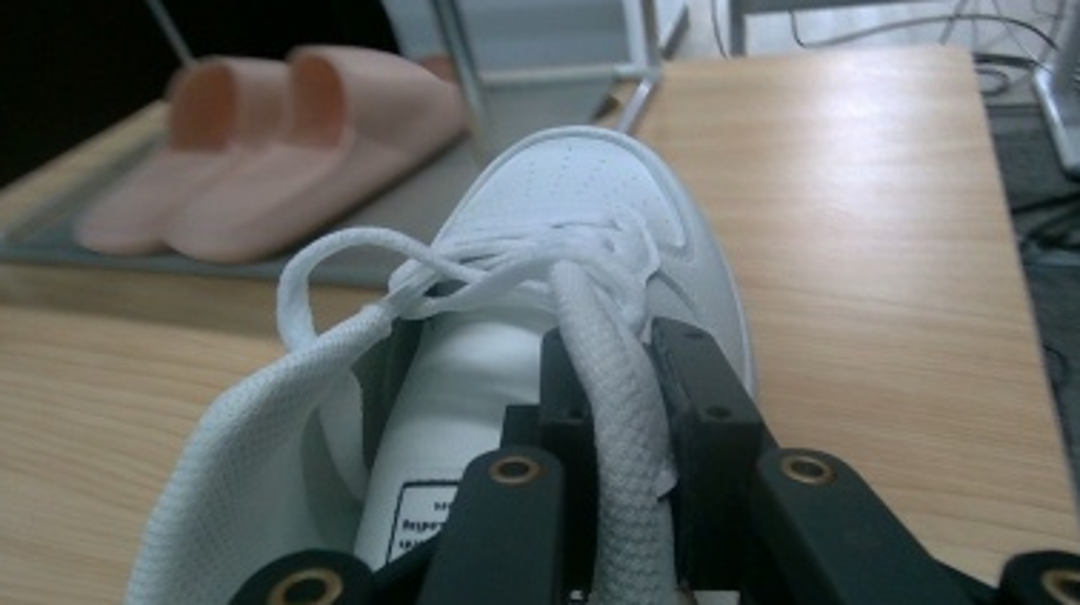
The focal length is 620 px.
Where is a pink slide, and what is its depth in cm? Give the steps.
Pixel: (224, 92)
Endpoints: (83, 245), (273, 60)
Apparent size = √((273 − 83)² + (245 − 60)²) = 265 px
Physical size ≈ 18.4 cm
Depth = focal length × physical size / apparent size = 620 × 18.4 / 265 = 43.0 cm
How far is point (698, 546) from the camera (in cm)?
8.0
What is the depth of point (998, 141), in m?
1.401
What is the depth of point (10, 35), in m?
1.097
